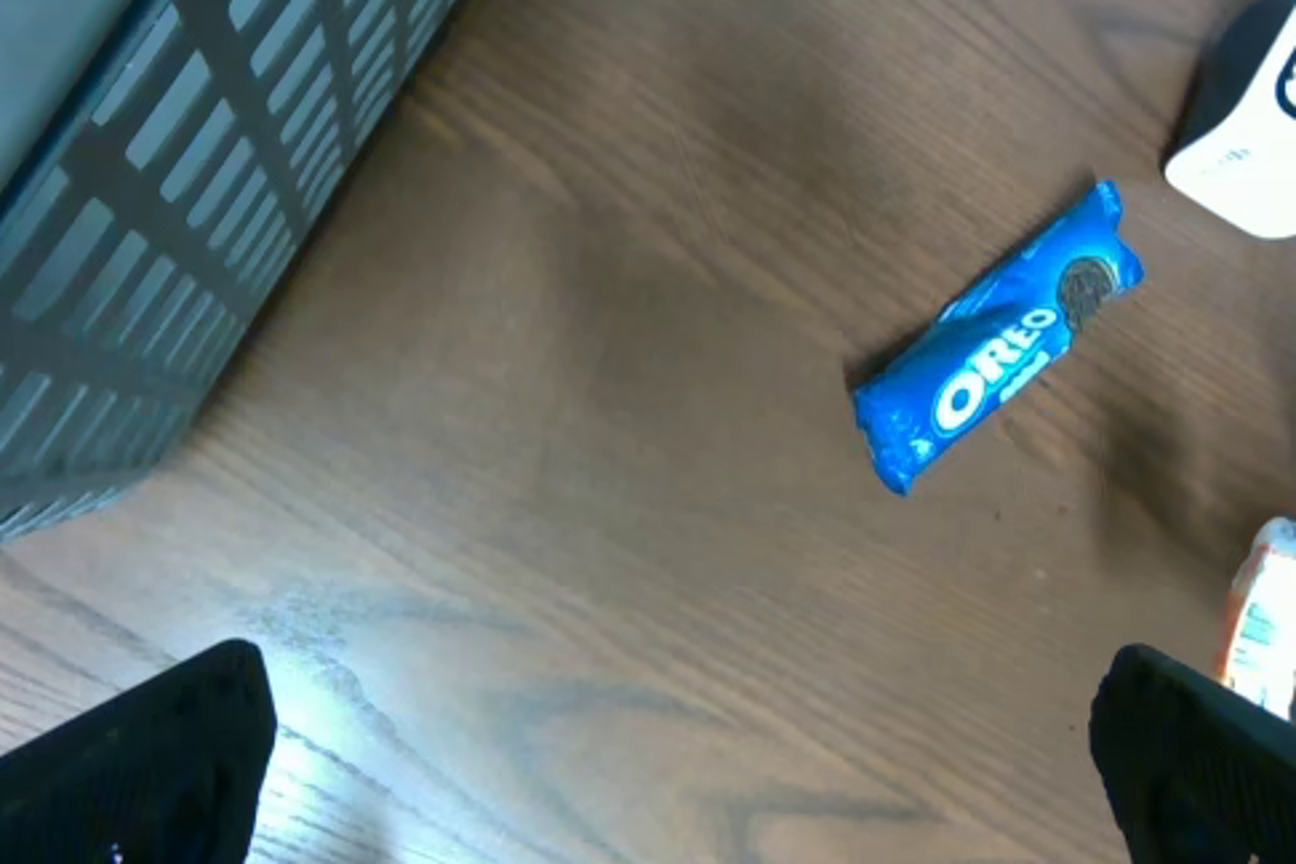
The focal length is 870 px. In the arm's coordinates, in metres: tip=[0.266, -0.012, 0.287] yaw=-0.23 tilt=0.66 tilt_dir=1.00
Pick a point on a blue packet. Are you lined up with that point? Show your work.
Blue packet: at (1006, 329)
Going straight down, the gripper lands at: (503, 564)
Gap right in the picture ≈ 0.228 m
Gap up in the picture ≈ 0.111 m
Picture right, in the arm's axes = (cos(yaw), sin(yaw)) = (cos(-0.23), sin(-0.23)) = (0.974, -0.228)
Picture up, in the arm's axes = (-sin(yaw), cos(yaw)) = (0.228, 0.974)
Move = gap right · picture right + gap up · picture up = 0.228 · (0.974, -0.228) + 0.111 · (0.228, 0.974) = (0.247, 0.056) m
Target = tip + move = (0.266, -0.012) + (0.247, 0.056) = (0.513, 0.044) m
Length of the move = √(0.247² + 0.056²) = 0.253 m
Lined up (within 0.02 m)? 0.253 ≥ 0.02, so no
